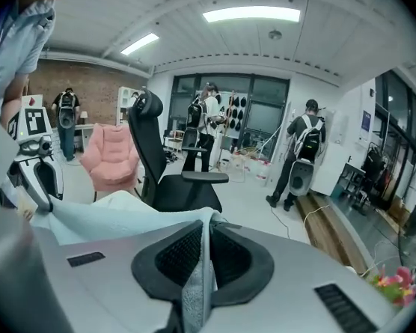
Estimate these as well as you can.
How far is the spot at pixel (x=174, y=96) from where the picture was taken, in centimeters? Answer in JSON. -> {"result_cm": 346.8}
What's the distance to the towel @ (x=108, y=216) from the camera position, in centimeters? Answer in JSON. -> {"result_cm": 18.9}
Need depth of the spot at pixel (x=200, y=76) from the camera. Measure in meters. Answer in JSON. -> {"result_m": 2.974}
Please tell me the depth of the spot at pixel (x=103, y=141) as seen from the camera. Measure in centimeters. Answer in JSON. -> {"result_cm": 107.1}
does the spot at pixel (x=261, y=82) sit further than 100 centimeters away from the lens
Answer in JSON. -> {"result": true}
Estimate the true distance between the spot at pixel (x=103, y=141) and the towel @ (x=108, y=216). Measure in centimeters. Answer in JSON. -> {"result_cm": 144.2}
